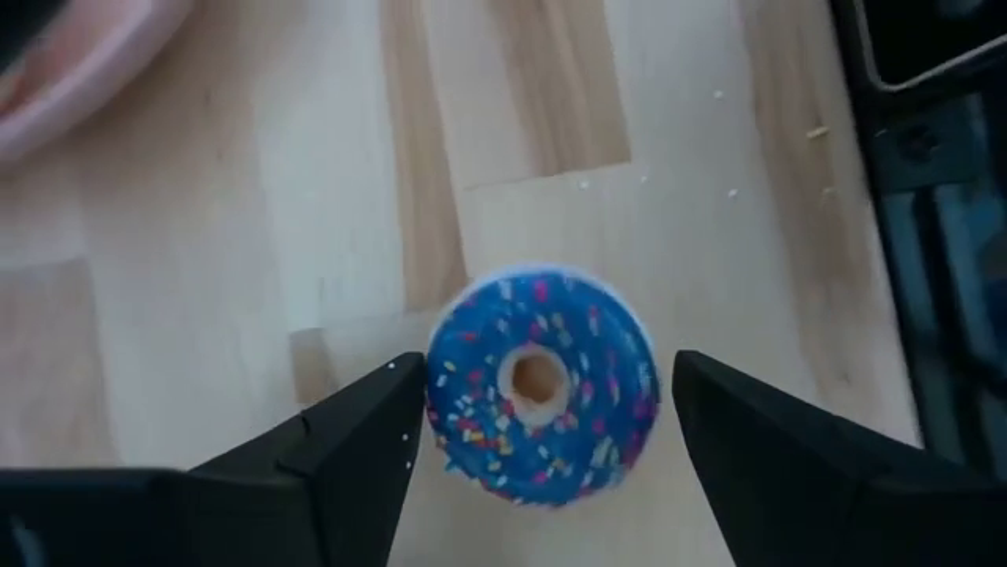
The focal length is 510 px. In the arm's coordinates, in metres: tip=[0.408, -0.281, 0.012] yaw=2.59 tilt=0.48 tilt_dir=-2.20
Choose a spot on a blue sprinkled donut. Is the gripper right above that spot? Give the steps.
Blue sprinkled donut: at (540, 383)
Where the gripper would land: (554, 378)
Error right in the picture ≈ -0.003 m
Error up in the picture ≈ -0.001 m
Picture right, in the arm's axes = (cos(yaw), sin(yaw)) = (cos(2.59), sin(2.59)) = (-0.852, 0.524)
Picture up, in the arm's axes = (-sin(yaw), cos(yaw)) = (-0.524, -0.852)
Move = error right × picture right + error up × picture up = -0.003 × (-0.852, 0.524) + (-0.001) × (-0.524, -0.852) = (0.003, -0.001) m
Target = tip + move = (0.408, -0.281) + (0.003, -0.001) = (0.411, -0.282) m
Distance to move = √(0.003² + (-0.001)²) = 0.003 m
Lined up (within 0.02 m)? 0.003 < 0.02, so yes
